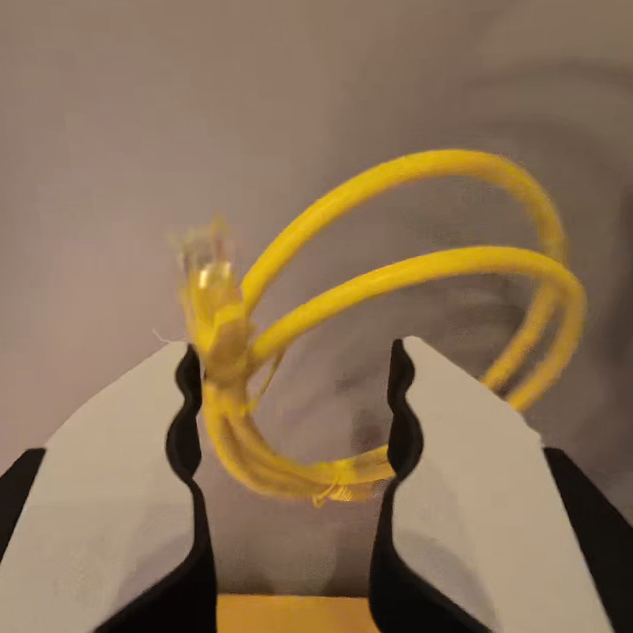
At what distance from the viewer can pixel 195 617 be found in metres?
0.067

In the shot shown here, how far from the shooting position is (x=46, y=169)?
21.1cm

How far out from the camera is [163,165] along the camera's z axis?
0.207m

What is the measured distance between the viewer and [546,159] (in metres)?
0.197

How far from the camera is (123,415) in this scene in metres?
0.095

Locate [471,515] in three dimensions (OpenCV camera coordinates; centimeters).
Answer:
(2.3, 3.0, 7.5)

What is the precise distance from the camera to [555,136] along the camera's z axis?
0.194 metres

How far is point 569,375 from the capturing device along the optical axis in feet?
0.722

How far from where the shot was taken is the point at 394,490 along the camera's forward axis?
0.262 feet

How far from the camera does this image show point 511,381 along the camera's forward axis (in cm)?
22.5
